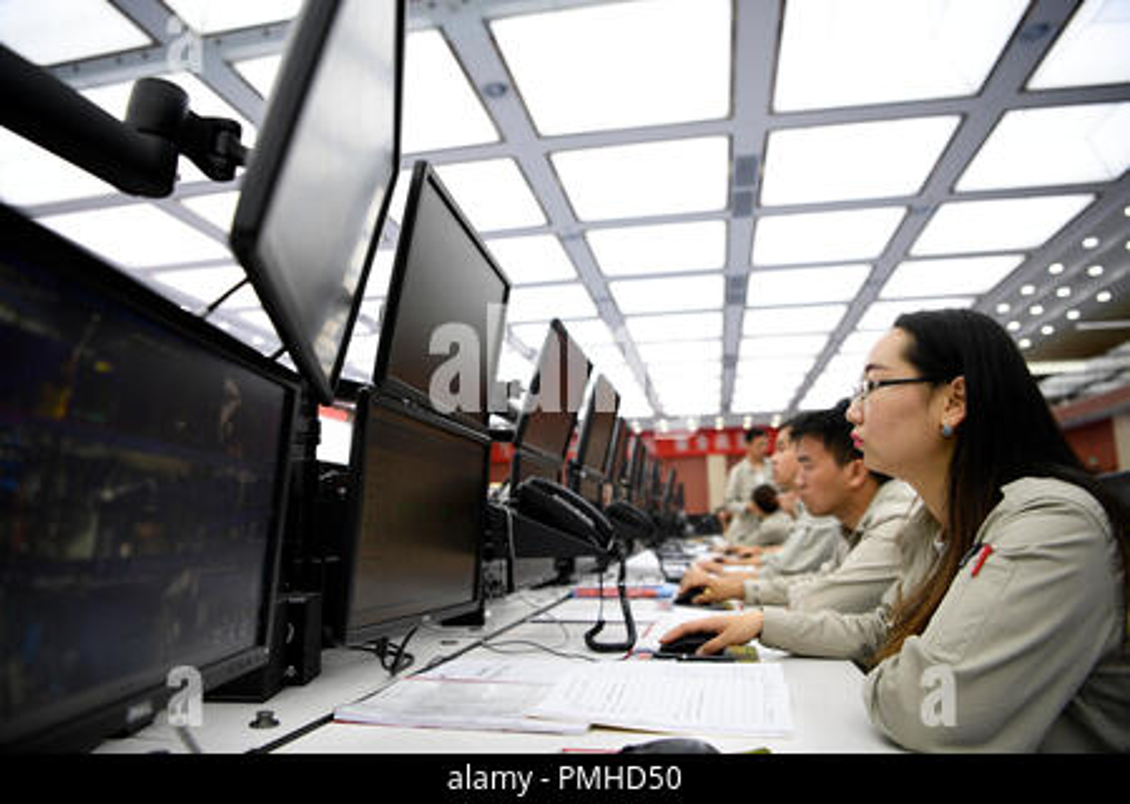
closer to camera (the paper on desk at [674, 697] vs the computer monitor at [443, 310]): the paper on desk
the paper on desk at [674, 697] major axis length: 28.9 centimetres
